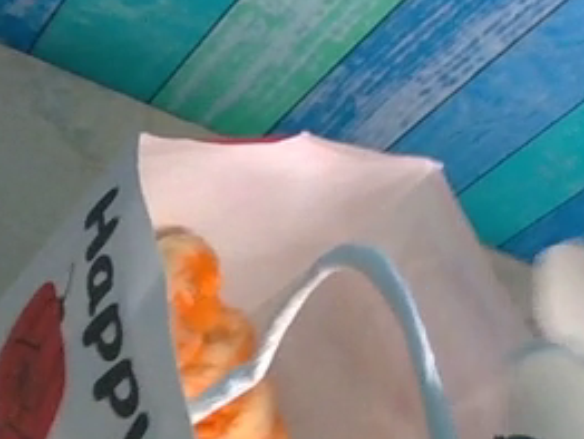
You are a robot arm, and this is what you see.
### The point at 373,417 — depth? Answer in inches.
11.9 in from the camera.

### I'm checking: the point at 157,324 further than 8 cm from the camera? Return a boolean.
true

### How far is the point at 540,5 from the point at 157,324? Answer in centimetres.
They're about 48.8 cm apart.

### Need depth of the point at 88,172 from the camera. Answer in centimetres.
The point at 88,172 sits about 54.0 cm away.

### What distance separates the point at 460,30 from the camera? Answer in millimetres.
That's 610 mm.

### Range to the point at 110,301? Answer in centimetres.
It's 20.2 cm away.

